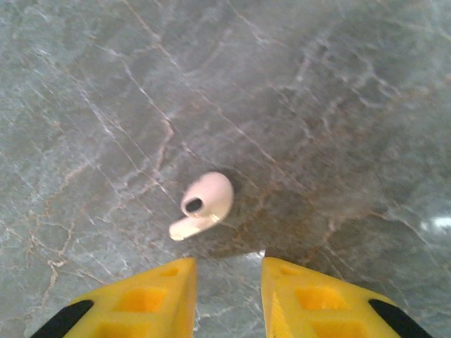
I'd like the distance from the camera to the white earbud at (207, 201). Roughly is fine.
approximately 8 centimetres
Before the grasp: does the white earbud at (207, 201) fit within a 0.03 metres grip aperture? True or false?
true
